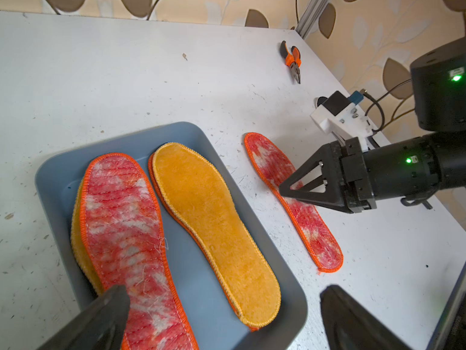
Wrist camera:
- Hauling the mustard insole at 209,220 over to the red-white insole at 124,220, which side of the mustard insole at 209,220 is the trailing side, right or left?
- right
- False or true: from the camera, it is false that the mustard insole at 209,220 is left of the red-white insole at 124,220?
- true
